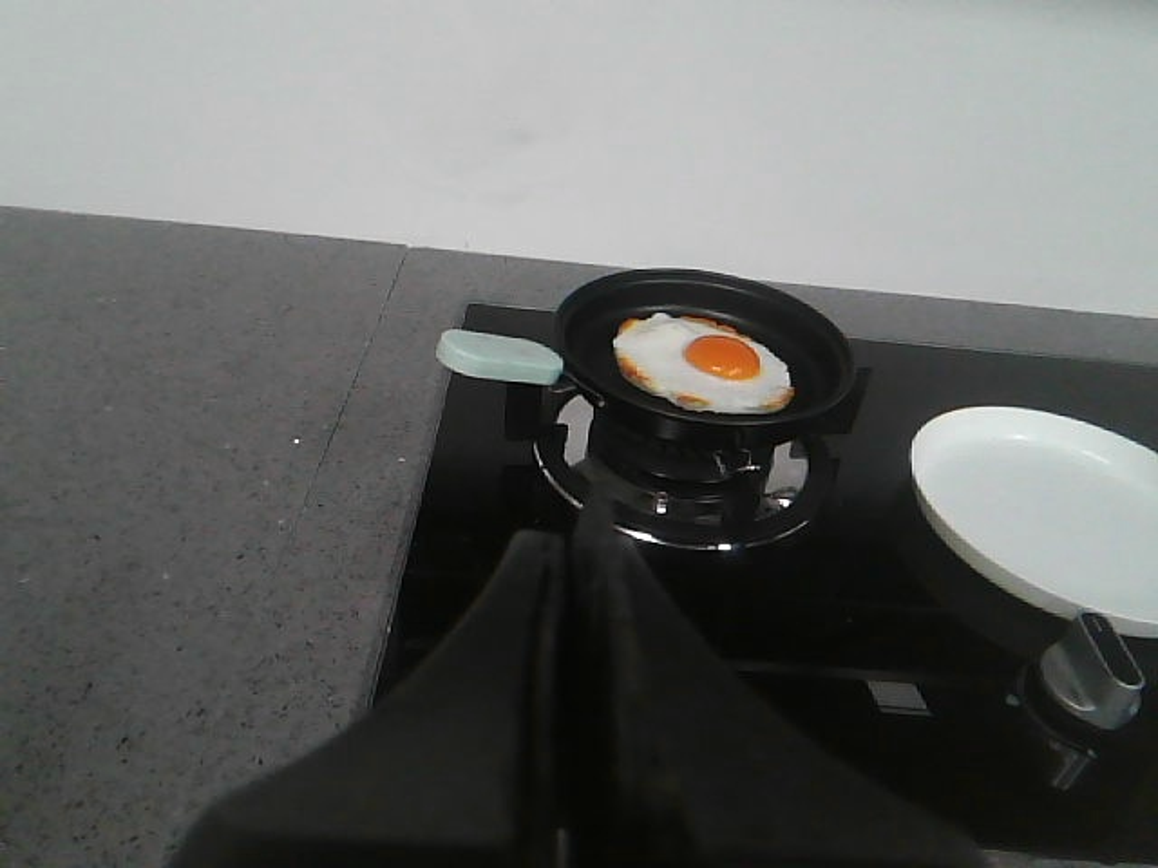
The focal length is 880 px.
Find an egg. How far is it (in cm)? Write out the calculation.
Pixel: (697, 362)
Edges: (616, 354), (788, 374)
Apparent size = √((788 − 616)² + (374 − 354)²) = 173 px
True size ≈ 9.6 cm
Depth = focal length × true size / apparent size = 880 × 9.6 / 173 = 48.8 cm
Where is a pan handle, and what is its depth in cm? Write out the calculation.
Pixel: (476, 353)
Edges: (436, 348), (561, 367)
Apparent size = √((561 − 436)² + (367 − 348)²) = 126 px
True size ≈ 6.1 cm
Depth = focal length × true size / apparent size = 880 × 6.1 / 126 = 42.6 cm
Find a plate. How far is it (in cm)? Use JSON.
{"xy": [1043, 498], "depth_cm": 53.2}
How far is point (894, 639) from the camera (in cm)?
42.9
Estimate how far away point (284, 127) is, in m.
0.692
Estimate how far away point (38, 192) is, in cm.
72.2
